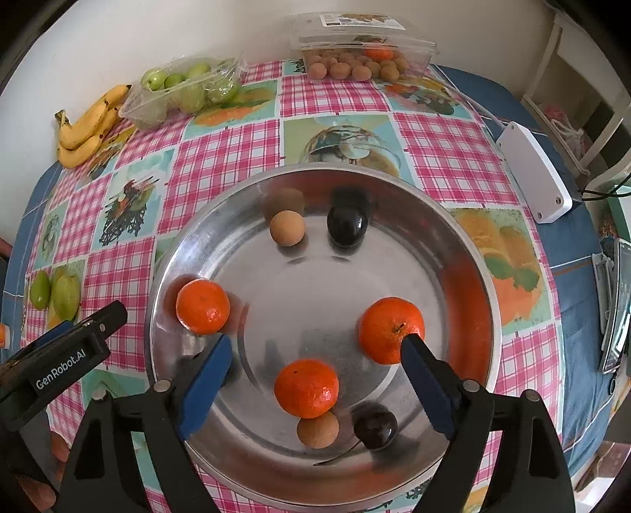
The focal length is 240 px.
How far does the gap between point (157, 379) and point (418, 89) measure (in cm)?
42.4

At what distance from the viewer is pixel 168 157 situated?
0.737ft

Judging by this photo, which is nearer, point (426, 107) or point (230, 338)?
point (230, 338)

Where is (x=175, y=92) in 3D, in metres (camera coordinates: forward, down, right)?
(0.200, -0.221, -0.172)

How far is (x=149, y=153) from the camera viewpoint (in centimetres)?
23.1

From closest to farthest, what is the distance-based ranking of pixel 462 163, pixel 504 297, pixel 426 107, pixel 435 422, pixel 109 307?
pixel 435 422
pixel 109 307
pixel 504 297
pixel 462 163
pixel 426 107

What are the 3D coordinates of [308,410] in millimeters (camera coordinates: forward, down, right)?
(117, 76, -3)

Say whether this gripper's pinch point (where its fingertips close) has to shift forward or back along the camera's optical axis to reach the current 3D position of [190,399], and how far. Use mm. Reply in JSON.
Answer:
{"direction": "back", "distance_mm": 65}

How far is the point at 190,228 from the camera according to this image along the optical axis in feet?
0.503

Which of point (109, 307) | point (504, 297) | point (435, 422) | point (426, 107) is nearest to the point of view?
point (435, 422)

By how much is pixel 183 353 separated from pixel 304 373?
9.1 cm

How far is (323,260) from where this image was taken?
0.175 metres

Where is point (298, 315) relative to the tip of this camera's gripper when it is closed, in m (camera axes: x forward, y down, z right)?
(0.035, -0.006, -0.012)

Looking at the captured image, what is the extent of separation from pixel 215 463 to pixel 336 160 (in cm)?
25.5

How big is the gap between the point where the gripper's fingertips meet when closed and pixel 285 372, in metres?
0.028

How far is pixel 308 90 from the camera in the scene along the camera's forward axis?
0.804ft

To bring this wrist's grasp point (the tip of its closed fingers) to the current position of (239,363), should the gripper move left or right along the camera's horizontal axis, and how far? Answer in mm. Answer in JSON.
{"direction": "left", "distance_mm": 53}

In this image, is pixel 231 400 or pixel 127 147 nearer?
pixel 231 400

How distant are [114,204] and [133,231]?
7.4cm

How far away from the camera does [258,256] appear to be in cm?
17.7

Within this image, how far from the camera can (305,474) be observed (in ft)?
0.391

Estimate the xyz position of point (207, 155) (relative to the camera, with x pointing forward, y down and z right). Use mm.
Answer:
(217, -122, -113)

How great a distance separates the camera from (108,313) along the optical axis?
0.115 m

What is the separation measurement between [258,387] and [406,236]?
15.1 cm

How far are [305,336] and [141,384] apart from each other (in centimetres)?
15.2

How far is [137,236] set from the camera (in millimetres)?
195
